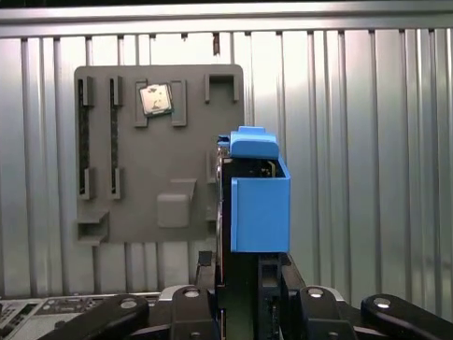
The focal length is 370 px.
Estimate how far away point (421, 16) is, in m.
0.478
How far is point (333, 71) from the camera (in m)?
0.472
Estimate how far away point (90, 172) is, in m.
0.434
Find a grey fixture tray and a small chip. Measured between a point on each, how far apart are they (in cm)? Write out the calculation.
Grey fixture tray: pixel (146, 186), depth ≈ 45.4 cm
Small chip: pixel (156, 96), depth ≈ 44.2 cm
Gap across the image ≈ 11.0 cm
Depth gap = 45.4 - 44.2 = 1.2 cm
Straight-line distance = sqrt(gap across the image^2 + depth gap^2) = sqrt(11.0^2 + 1.2^2) = 11.1 cm
